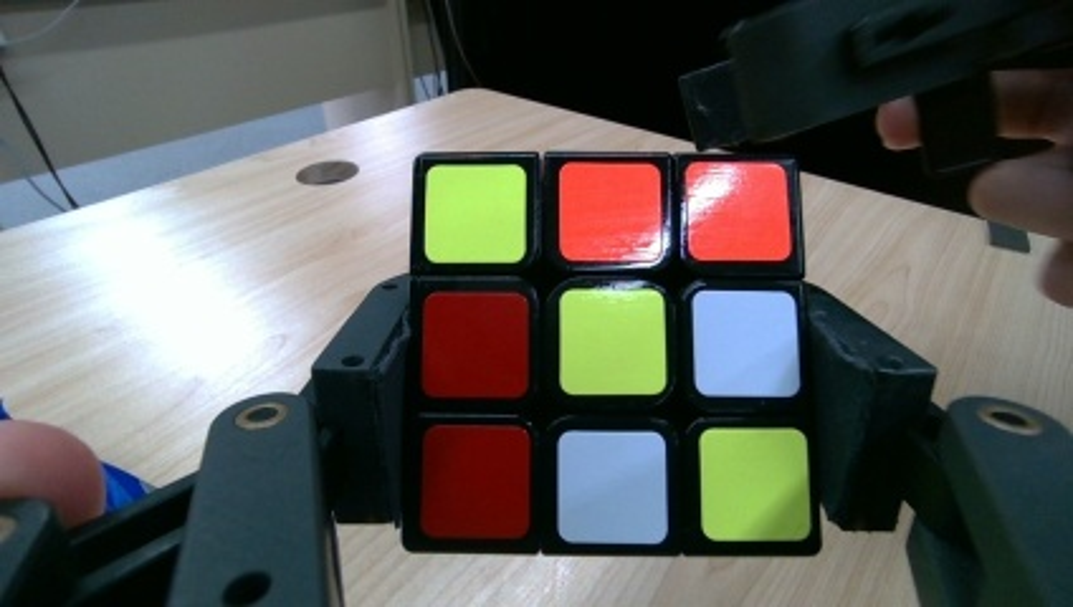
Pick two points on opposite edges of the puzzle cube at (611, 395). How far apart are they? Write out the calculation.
Actual size ≈ 6.0 cm
Edge pixels: (611, 155), (611, 550)
Apparent size = 550 - 155 = 395 px
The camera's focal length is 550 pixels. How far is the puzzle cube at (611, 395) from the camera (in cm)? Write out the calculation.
Depth = focal length * actual size / apparent size = 550 * 6.0 / 395 = 8.4 cm
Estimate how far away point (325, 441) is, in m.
0.071
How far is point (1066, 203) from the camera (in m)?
0.124
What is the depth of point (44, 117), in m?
1.180
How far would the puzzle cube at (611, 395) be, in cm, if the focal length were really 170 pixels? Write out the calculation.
Depth = focal length * actual size / apparent size = 170 * 6.0 / 395 = 2.6 cm
